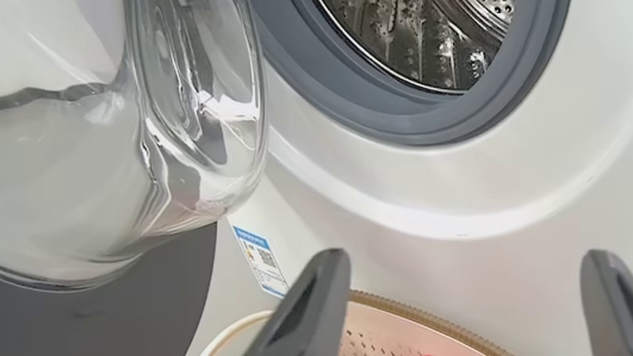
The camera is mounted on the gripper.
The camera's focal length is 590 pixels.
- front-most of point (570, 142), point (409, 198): point (570, 142)
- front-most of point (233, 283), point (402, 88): point (402, 88)
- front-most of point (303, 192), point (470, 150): point (470, 150)
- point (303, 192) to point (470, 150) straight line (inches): 8.3
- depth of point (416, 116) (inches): 18.4
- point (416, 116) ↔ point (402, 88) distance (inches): 3.1
